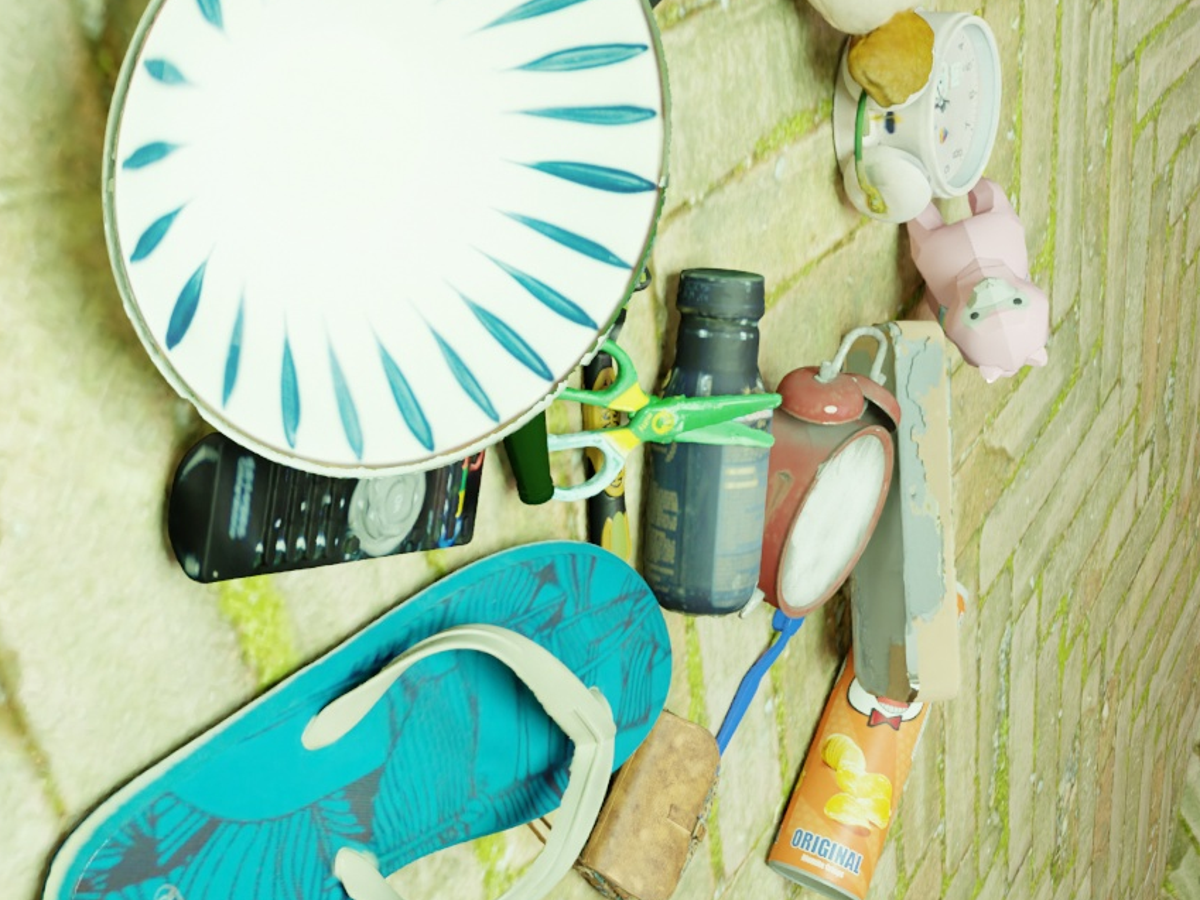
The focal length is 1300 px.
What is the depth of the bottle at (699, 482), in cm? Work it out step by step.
Edge pixels: (719, 268), (697, 614)
Actual size parallel to the image plane ~ 16.2 cm
Size in the image = sqrt((719 - 697)**2 + (614 - 268)**2) = 347 px
Distance = focal length * actual size / size in the image = 1300 * 16.2 / 347 = 60.7 cm
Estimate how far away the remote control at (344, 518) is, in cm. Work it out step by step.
Edge pixels: (164, 506), (474, 528)
Actual size parallel to the image plane ~ 10.6 cm
Size in the image = sqrt((474 - 164)**2 + (528 - 506)**2) = 311 px
Distance = focal length * actual size / size in the image = 1300 * 10.6 / 311 = 44.3 cm
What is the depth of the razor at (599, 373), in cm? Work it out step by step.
Edge pixels: (646, 268), (623, 560)
Actual size parallel to the image plane ~ 12.7 cm
Size in the image = sqrt((646 - 623)**2 + (560 - 268)**2) = 293 px
Distance = focal length * actual size / size in the image = 1300 * 12.7 / 293 = 56.3 cm
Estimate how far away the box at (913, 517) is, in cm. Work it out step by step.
Edge pixels: (891, 322), (908, 700)
Actual size parallel to the image plane ~ 22.5 cm
Size in the image = sqrt((908 - 891)**2 + (700 - 322)**2) = 378 px
Distance = focal length * actual size / size in the image = 1300 * 22.5 / 378 = 77.4 cm
